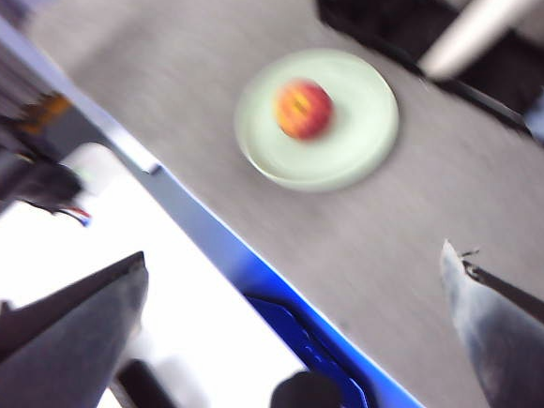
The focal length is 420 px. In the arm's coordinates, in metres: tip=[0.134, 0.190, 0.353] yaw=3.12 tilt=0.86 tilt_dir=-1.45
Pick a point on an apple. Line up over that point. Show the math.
Apple: pixel (303, 109)
Spot straight below the gripper: (348, 358)
Gap right in the picture ≈ -0.038 m
Gap up in the picture ≈ 0.263 m
Picture right, in the arm's axes = (cos(yaw), sin(yaw)) = (cos(3.12), sin(3.12)) = (-1.000, 0.022)
Picture up, in the arm's axes = (-sin(yaw), cos(yaw)) = (-0.022, -1.000)
Move = gap right · picture right + gap up · picture up = -0.038 · (-1.000, 0.022) + 0.263 · (-0.022, -1.000) = (0.032, -0.264) m
Target = tip + move = (0.134, 0.190) + (0.032, -0.264) = (0.166, -0.074) m
Distance to move = √(0.032² + (-0.264)²) = 0.266 m
Lined up before moving (within 0.02 m)? 0.266 ≥ 0.02, so no
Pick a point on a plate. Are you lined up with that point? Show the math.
Plate: pixel (362, 136)
Spot straight below the gripper: (348, 358)
Gap right in the picture ≈ 0.029 m
Gap up in the picture ≈ 0.260 m
Picture right, in the arm's axes = (cos(yaw), sin(yaw)) = (cos(3.12), sin(3.12)) = (-1.000, 0.022)
Picture up, in the arm's axes = (-sin(yaw), cos(yaw)) = (-0.022, -1.000)
Move = gap right · picture right + gap up · picture up = 0.029 · (-1.000, 0.022) + 0.260 · (-0.022, -1.000) = (-0.035, -0.259) m
Target = tip + move = (0.134, 0.190) + (-0.035, -0.259) = (0.099, -0.069) m
Distance to move = √((-0.035)² + (-0.259)²) = 0.261 m
Lined up (within 0.02 m)? 0.261 ≥ 0.02, so no
